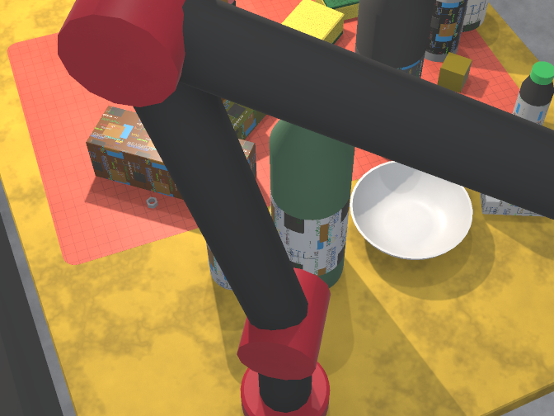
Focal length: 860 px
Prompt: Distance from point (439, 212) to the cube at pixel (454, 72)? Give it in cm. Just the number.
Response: 22.8

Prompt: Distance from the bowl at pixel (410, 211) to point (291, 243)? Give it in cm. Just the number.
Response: 21.6

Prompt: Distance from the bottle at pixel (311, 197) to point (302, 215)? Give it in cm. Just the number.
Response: 3.3

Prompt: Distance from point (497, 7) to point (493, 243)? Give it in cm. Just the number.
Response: 146.6

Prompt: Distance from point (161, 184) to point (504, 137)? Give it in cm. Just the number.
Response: 63.8

